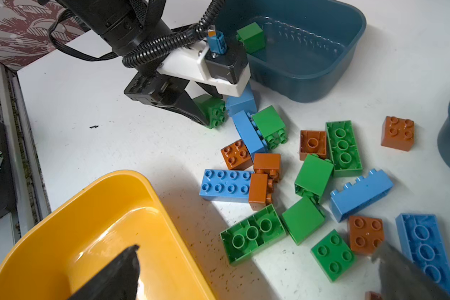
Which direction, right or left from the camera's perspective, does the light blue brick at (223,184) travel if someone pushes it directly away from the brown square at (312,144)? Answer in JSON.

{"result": "left"}

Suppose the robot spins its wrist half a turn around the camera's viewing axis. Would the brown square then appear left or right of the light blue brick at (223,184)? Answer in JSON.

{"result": "left"}

